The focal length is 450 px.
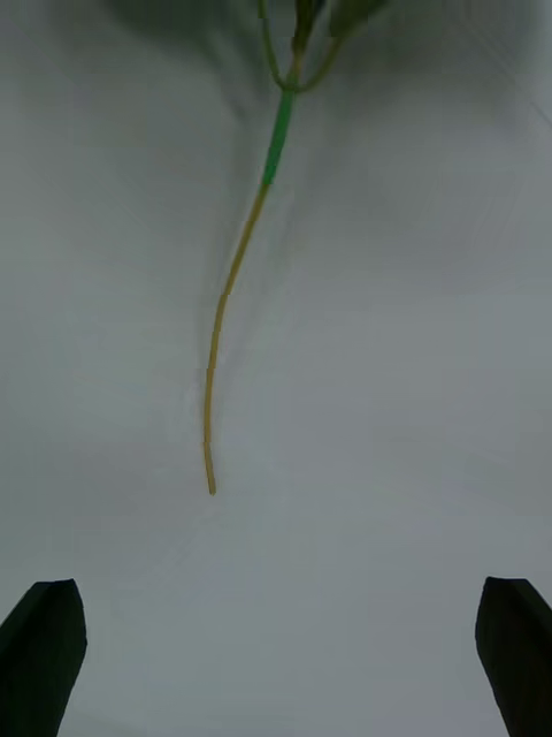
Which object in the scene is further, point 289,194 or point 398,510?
point 398,510

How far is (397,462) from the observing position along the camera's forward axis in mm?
219

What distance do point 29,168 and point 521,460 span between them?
249 millimetres

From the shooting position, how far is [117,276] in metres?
0.17

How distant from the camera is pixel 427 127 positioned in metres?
0.16

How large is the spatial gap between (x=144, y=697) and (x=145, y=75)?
0.32m

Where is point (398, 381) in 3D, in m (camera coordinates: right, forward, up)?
(0.057, 0.201, -0.005)

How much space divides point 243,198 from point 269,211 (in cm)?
1.1

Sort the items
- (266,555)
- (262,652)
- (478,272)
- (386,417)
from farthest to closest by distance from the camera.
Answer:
(262,652) → (266,555) → (386,417) → (478,272)

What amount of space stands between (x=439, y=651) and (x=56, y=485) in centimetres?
24.8

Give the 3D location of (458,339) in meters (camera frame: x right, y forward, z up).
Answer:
(0.082, 0.196, 0.013)

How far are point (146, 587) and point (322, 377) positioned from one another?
0.479ft

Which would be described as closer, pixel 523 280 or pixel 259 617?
pixel 523 280

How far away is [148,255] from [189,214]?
0.02 meters

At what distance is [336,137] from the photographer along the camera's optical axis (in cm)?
16.0

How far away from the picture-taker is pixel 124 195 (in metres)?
0.16

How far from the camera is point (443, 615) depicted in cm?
26.6

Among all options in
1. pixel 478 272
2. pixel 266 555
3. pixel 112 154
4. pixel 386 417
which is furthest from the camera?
pixel 266 555

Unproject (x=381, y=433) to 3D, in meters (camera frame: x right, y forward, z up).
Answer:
(0.052, 0.211, -0.030)

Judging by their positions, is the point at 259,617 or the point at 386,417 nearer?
the point at 386,417

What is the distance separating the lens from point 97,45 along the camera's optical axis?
14.3 cm

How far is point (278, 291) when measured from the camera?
0.18m

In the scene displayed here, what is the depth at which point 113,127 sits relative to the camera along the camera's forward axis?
152 mm
